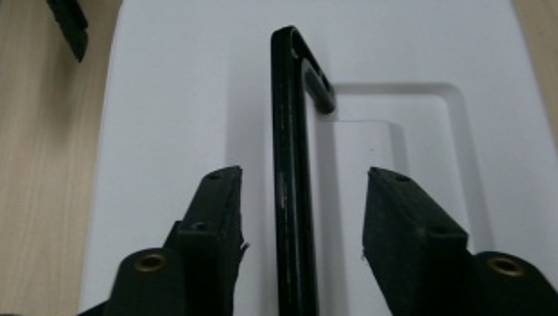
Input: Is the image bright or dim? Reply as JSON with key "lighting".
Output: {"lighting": "dim"}
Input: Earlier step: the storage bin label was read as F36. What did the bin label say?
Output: It said F36
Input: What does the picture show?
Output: Two dark gripper fingers are positioned on either side of a raised black handle above a white panel with a recessed area, on a light wood-look surface.
Input: Need the farther of the point at <171, 291> and the raised black handle at <291, 187> from the camera. Tell me briefly.
Output: That would be the raised black handle at <291, 187>.
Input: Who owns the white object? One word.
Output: Unknown
